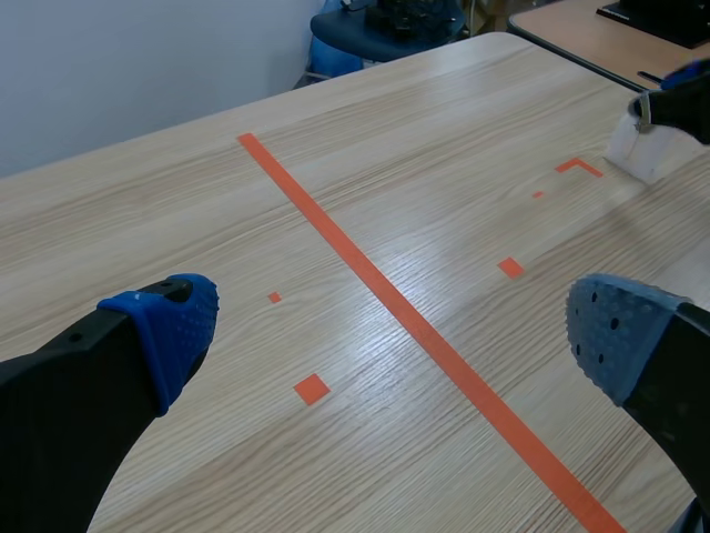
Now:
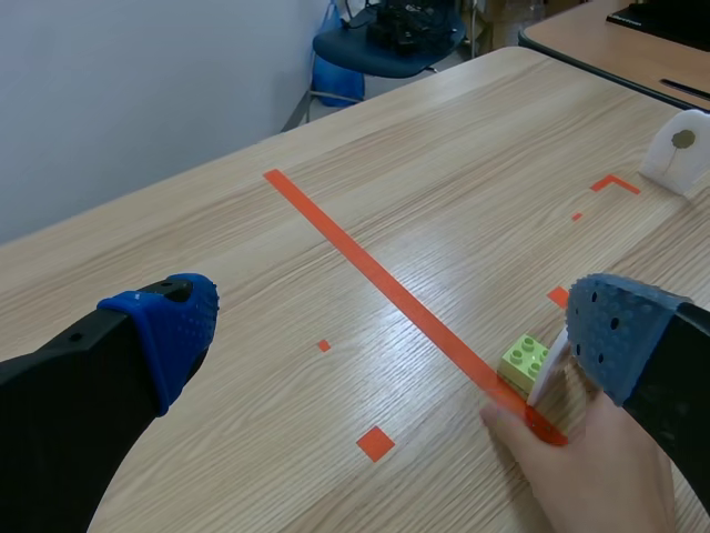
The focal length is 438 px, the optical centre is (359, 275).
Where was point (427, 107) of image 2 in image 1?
[406, 84]
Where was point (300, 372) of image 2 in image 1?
[248, 320]
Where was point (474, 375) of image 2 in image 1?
[416, 333]
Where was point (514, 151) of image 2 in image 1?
[485, 130]
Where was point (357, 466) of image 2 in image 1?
[292, 409]
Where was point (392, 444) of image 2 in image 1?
[327, 391]
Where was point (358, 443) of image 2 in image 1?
[295, 388]
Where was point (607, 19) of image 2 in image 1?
[597, 12]
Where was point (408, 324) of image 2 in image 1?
[358, 283]
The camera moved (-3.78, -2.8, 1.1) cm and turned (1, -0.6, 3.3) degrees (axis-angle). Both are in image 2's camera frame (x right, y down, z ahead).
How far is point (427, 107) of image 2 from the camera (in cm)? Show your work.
In image 1: (406, 84)
Lens distortion: small
With the camera's turn undone = (406, 84) rotated by (-1, 0.6, -3.3) degrees = (399, 90)
Parallax in x = 399 − 427 = -28 px
Pixels from centre = 399 − 359 = 40 px
Depth = (focal length × move right − pixels from centre × move ahead) / parallax = (438 × (-3.78) − 40 × 1.1) / (-28) = (-1655.64 − 44) / (-28) = -1699.64 / (-28) = 60.7 cm
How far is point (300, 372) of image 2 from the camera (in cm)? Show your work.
In image 1: (248, 320)
Lens distortion: small
With the camera's turn undone = (248, 320) rotated by (-1, 0.6, -3.3) degrees = (256, 334)
Parallax in x = 256 − 300 = -44 px
Pixels from centre = 256 − 359 = -103 px
Depth = (focal length × move right − pixels from centre × move ahead) / parallax = (438 × (-3.78) − (-103) × 1.1) / (-44) = (-1655.64 − (-113.3)) / (-44) = -1542.34 / (-44) = 35.1 cm
